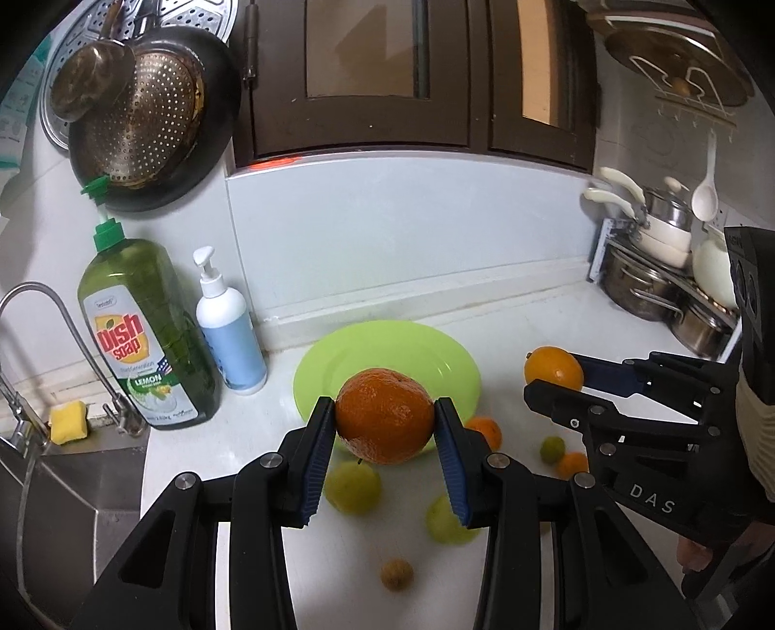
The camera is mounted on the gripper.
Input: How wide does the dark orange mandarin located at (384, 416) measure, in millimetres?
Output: The dark orange mandarin located at (384, 416): about 37 mm.
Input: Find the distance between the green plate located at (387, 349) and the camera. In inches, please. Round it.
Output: Somewhere near 16 in.
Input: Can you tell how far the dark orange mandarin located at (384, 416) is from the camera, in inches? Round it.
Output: About 4 in.
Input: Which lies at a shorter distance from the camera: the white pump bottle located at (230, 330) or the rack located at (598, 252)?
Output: That would be the white pump bottle.
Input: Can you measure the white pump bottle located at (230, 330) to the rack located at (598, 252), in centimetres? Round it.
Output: My estimate is 72 cm.
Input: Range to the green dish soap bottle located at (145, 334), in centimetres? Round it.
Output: Maybe 21 cm.
